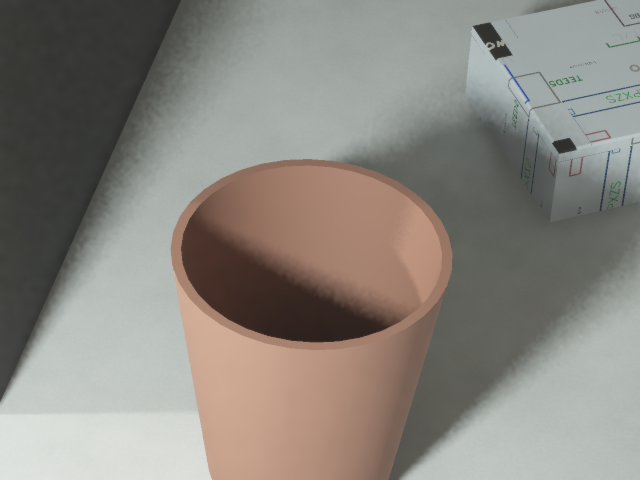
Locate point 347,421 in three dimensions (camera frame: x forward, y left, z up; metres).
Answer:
(0.778, -0.008, -0.052)

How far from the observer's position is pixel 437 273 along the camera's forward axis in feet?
2.569

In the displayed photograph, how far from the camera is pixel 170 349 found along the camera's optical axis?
872 mm

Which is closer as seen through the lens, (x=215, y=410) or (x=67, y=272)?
(x=215, y=410)

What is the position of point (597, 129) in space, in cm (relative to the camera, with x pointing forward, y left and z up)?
(91.3, -9.4, 3.7)

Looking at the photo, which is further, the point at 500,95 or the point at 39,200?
the point at 500,95

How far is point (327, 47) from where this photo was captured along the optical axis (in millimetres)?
992

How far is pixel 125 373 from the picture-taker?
863 millimetres

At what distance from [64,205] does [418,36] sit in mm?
176

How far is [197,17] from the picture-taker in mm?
1002

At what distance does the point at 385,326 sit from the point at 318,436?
5.7 centimetres

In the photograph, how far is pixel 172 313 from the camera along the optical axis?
88.5 centimetres

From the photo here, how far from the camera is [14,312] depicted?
848mm

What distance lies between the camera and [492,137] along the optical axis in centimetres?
95.8

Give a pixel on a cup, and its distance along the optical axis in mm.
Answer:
[307, 286], 832 mm

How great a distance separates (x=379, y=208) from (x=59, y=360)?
0.126 m

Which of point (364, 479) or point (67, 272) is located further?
point (67, 272)

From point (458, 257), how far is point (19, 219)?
0.525 ft
